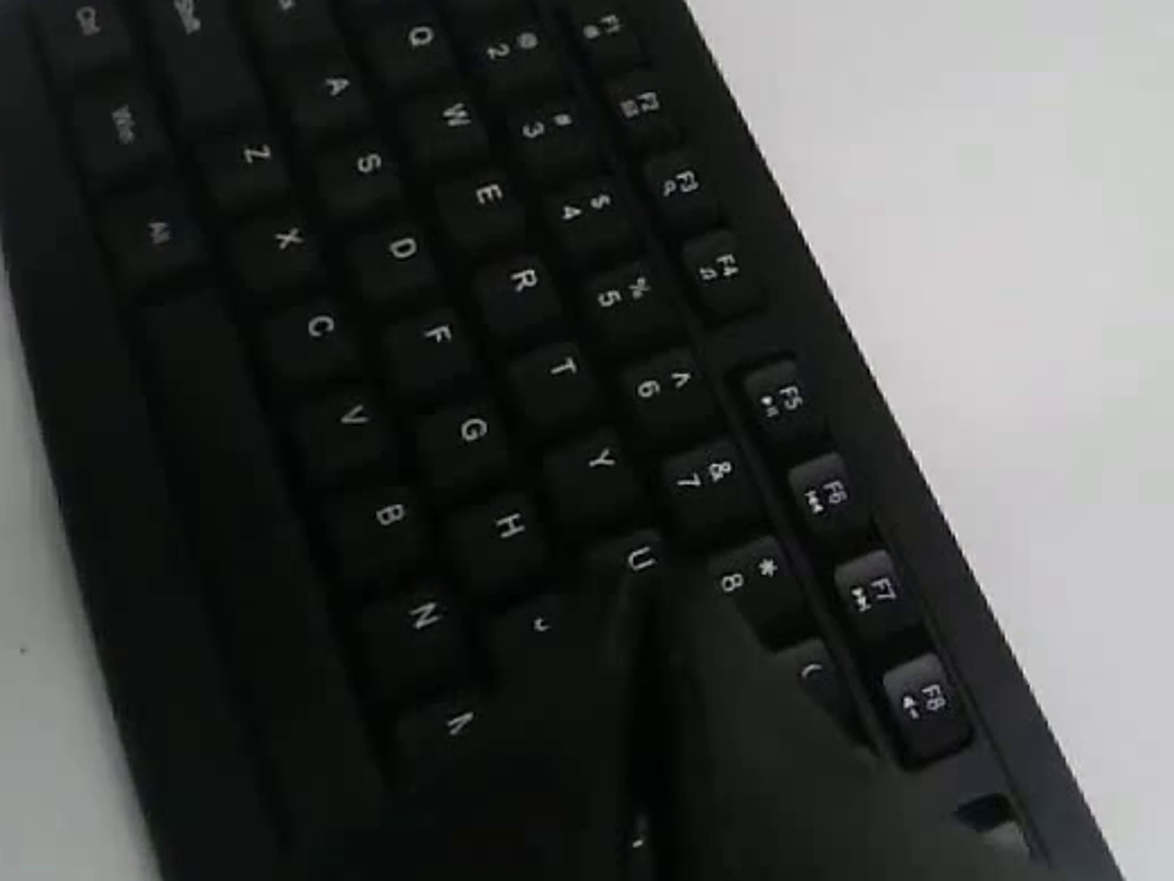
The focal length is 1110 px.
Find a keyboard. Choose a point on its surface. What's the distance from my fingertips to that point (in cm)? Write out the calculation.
Where the fingertips would meet: pixel (646, 700), depth ≈ 12.0 cm
Keyboard: pixel (420, 296), depth ≈ 20.8 cm
Ahead = object depth - fingertip depth = 20.8 - 12.0 = 8.8 cm
Right of the fingertips ≈ -4.1 cm
Down from the fingertips ≈ -5.1 cm
Total distance = sqrt(ahead^2 + right^2 + down^2) = sqrt(8.8^2 + (-4.1)^2 + (-5.1)^2) = 11.0 cm
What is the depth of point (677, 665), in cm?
9.2
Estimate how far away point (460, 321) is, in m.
0.208
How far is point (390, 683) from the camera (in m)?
0.185
